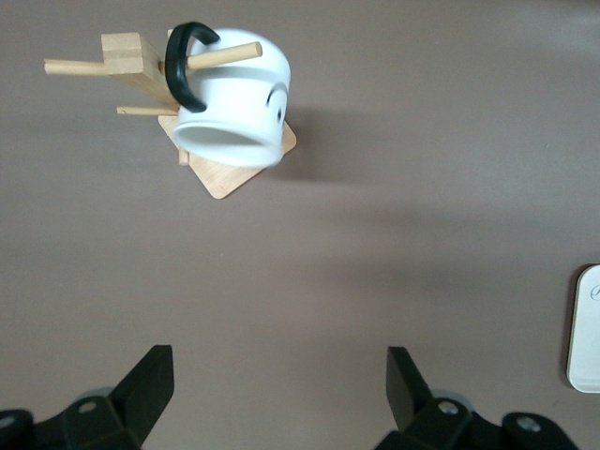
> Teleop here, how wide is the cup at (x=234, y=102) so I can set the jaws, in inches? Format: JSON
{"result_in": 3.8}
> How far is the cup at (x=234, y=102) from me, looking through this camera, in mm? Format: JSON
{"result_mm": 278}
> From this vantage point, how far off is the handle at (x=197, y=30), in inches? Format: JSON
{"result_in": 10.1}
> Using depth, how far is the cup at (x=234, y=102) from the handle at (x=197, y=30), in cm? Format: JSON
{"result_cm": 5.4}
